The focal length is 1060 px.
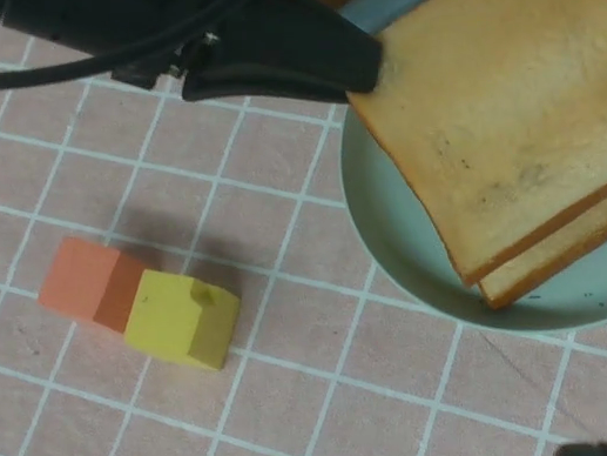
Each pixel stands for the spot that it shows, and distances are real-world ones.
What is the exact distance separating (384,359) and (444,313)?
1.61 inches

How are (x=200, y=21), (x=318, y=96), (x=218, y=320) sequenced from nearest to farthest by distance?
(x=200, y=21), (x=318, y=96), (x=218, y=320)

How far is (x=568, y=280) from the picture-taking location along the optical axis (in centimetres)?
44.7

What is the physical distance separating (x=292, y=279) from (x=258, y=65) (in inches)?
4.55

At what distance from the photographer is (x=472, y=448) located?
0.44m

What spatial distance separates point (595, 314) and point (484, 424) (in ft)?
0.22

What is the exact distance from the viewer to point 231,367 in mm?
497

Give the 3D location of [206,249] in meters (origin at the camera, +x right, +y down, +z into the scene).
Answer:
(-0.047, 0.011, 0.525)

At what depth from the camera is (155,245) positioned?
537mm

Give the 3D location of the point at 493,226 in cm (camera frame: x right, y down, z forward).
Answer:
(7.6, -0.1, 42.3)

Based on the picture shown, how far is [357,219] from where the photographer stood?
47.8cm

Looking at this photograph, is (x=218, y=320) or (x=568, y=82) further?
(x=218, y=320)

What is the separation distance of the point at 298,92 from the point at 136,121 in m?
0.15

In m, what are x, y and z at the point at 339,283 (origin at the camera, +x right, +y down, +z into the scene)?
(0.017, 0.026, 0.490)

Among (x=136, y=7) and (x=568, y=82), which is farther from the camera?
(x=568, y=82)

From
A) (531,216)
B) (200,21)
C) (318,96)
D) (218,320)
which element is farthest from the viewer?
(218,320)

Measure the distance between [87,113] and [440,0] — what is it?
0.21 m

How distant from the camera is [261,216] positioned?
0.52 metres

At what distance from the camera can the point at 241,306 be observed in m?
0.51

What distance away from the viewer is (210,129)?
0.55 m

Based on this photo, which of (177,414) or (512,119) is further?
(177,414)

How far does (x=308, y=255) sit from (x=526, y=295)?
0.11m

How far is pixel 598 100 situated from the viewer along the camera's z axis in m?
0.42
